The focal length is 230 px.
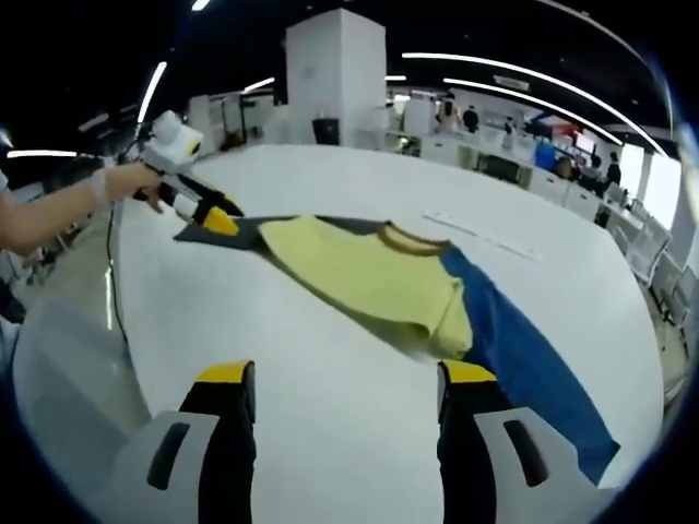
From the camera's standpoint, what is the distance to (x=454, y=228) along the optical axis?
43.4cm

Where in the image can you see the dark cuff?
(208,231)

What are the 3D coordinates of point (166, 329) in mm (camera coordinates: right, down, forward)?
(-241, 90, 234)

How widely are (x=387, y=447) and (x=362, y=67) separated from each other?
342.4 cm

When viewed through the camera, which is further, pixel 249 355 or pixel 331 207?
pixel 331 207

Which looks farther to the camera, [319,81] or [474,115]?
[474,115]

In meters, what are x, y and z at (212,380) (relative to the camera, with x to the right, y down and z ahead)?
(-0.056, 0.050, 0.077)

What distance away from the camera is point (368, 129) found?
2.493 metres

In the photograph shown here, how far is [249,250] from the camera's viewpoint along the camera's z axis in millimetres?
380

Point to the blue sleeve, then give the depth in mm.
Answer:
[524,360], 186 mm

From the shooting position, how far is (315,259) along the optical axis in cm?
35.3

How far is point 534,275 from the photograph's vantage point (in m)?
0.306

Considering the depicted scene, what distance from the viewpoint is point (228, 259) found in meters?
0.362

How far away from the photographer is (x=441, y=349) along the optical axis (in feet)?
0.712

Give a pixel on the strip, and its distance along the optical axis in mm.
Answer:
[487, 235], 412 mm

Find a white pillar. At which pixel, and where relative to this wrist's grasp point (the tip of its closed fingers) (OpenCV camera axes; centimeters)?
[333, 76], offset (-15.4, -233.0, 204.0)

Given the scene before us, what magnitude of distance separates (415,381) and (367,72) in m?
3.429

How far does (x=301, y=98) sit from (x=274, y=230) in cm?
318.0

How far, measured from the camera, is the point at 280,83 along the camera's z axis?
104.12 inches

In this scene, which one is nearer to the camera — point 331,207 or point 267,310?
point 267,310

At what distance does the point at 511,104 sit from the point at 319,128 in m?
7.510
